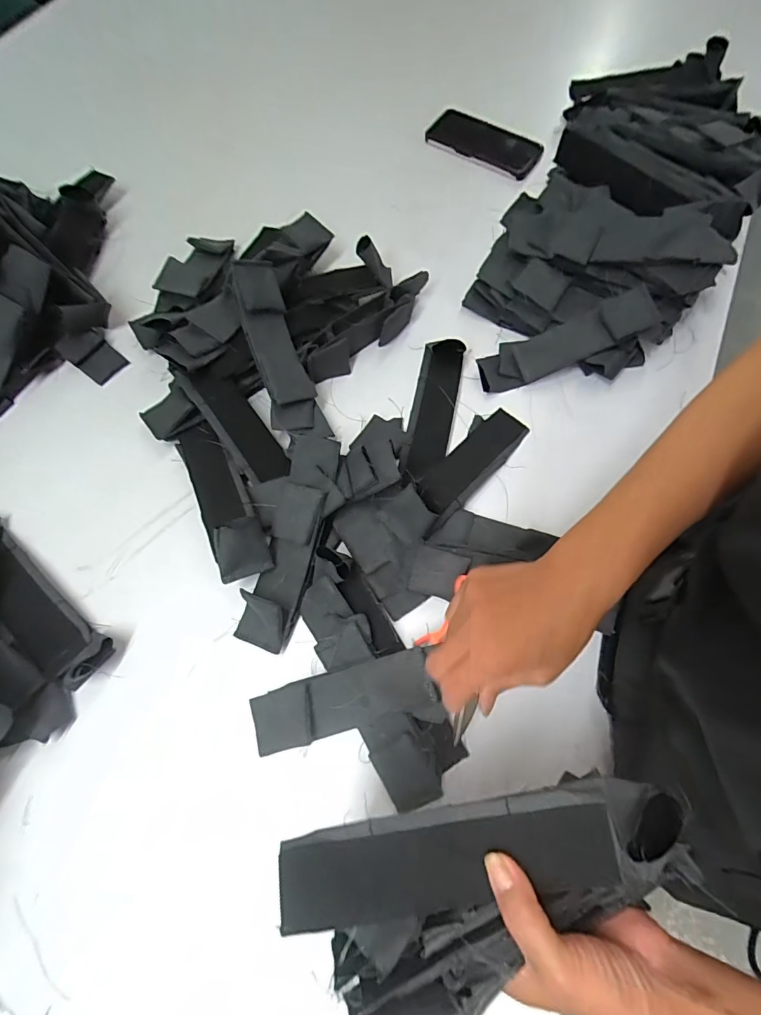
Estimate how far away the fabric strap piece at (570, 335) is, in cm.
50.7
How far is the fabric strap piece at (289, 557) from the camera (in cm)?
41.3
